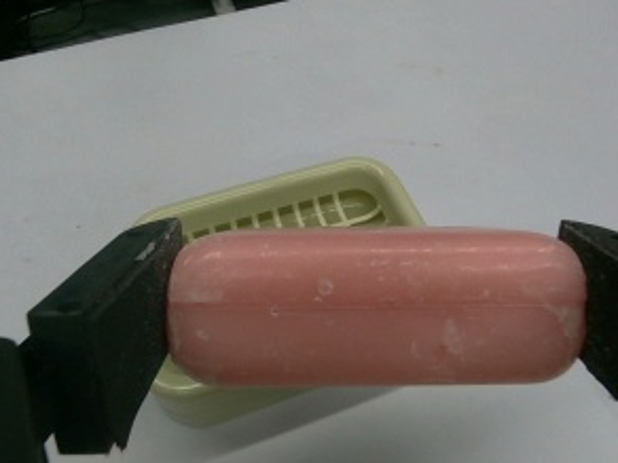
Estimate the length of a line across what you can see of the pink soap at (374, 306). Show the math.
Physical size ≈ 7.2 cm
Endpoints: (170, 306), (583, 306)
Apparent size = 583 − 170 = 413 px
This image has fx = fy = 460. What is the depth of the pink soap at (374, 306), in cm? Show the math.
Depth = focal length × physical size ÷ apparent size = 460 × 7.2 ÷ 413 = 8.0 cm
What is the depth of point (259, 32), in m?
0.328
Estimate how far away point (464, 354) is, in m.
0.079
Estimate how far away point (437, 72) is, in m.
0.302
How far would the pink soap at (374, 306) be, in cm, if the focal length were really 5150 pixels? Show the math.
Depth = focal length × physical size ÷ apparent size = 5150 × 7.2 ÷ 413 = 89.8 cm
